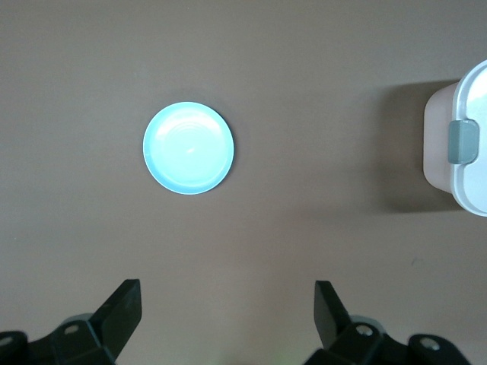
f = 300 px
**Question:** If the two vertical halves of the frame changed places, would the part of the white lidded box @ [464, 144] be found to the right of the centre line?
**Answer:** No

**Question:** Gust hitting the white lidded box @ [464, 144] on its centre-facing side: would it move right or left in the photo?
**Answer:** Right

